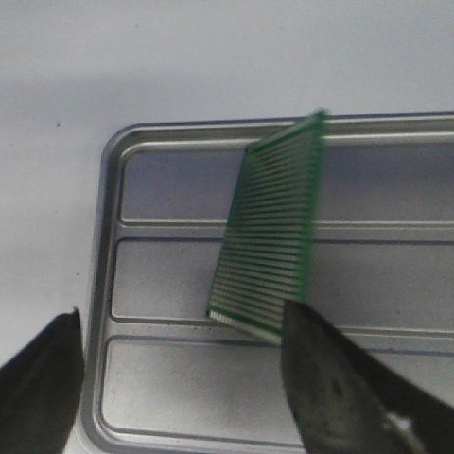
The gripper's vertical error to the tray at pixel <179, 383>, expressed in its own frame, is 2.6 in down.
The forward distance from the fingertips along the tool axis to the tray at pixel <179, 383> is 2.5 in.
